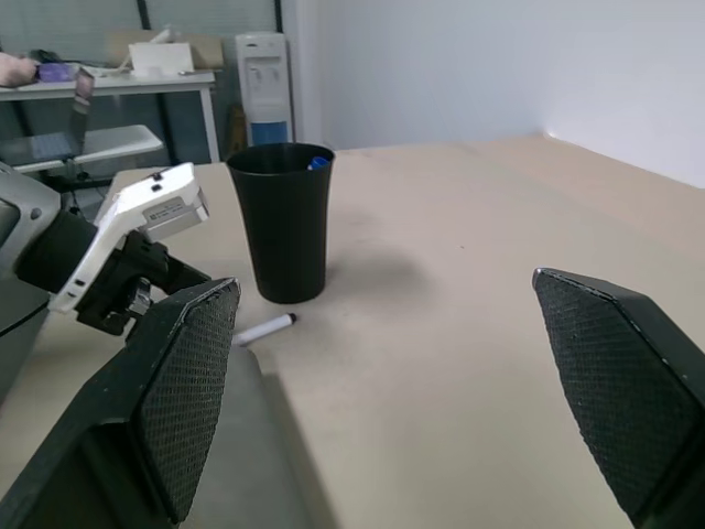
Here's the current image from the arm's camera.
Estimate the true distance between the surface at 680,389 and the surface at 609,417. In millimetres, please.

My estimate is 16 millimetres.

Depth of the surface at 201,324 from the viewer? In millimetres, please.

That's 77 millimetres.

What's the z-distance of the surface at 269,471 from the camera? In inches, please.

7.9 inches, roughly.

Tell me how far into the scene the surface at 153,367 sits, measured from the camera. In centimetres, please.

It's about 6.2 centimetres away.

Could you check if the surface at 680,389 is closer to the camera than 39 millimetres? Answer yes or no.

No.

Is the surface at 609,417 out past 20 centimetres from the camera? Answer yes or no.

No.

